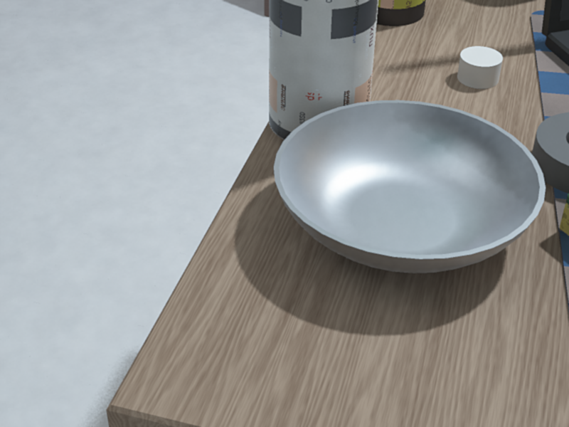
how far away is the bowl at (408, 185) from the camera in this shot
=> 21.9 in
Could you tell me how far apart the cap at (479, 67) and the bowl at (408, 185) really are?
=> 5.4 in
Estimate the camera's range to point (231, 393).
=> 17.0 in
